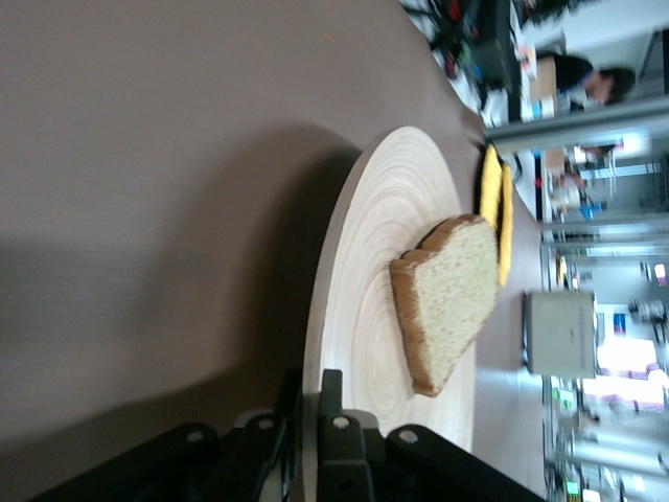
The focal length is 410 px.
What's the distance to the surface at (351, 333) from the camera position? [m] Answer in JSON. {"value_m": 0.216}
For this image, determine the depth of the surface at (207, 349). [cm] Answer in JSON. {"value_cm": 16.8}
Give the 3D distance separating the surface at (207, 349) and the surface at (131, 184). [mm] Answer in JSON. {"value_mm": 72}
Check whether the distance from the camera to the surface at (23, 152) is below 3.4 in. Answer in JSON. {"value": false}
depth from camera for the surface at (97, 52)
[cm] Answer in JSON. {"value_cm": 13.2}
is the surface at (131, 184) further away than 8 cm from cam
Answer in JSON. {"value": true}
